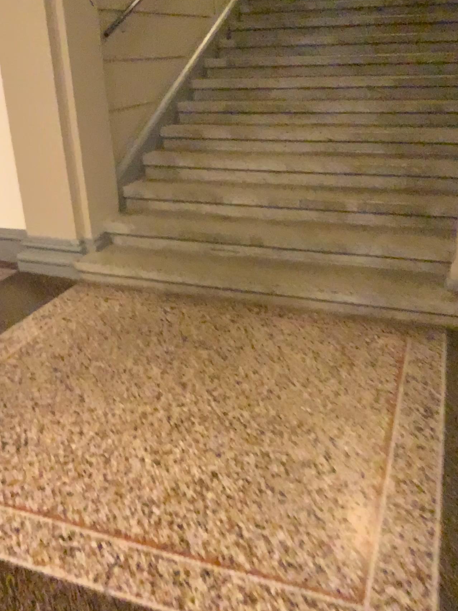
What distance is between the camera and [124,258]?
3.58 m

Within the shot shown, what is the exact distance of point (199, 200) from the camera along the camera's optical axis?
3.90 metres

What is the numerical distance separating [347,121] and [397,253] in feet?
4.43

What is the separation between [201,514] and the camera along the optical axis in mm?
1840

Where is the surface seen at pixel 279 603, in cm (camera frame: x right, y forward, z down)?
(13, 154, 78)

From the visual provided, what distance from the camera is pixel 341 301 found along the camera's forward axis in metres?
3.06

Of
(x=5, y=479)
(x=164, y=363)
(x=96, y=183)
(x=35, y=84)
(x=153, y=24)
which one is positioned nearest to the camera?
(x=5, y=479)

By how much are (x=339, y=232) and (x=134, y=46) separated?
194 centimetres

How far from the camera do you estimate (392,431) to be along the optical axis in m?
2.20

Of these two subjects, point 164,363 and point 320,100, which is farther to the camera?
point 320,100

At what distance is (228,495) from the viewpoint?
1.91m

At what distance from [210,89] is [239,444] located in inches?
139

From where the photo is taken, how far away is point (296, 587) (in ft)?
5.20

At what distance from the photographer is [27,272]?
3787 mm

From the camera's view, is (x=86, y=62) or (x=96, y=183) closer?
(x=86, y=62)

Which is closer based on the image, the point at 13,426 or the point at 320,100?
the point at 13,426

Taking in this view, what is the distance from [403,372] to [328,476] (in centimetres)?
80

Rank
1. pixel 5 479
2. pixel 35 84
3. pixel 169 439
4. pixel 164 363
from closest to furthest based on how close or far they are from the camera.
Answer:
pixel 5 479 → pixel 169 439 → pixel 164 363 → pixel 35 84

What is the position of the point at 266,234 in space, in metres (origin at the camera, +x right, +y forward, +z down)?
(0.23, 3.56, -0.44)

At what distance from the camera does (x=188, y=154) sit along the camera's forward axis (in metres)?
4.23

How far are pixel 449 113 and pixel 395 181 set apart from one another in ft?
2.90

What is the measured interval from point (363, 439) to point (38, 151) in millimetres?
2555

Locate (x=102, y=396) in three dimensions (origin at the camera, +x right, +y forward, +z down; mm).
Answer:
(-541, 2458, 387)
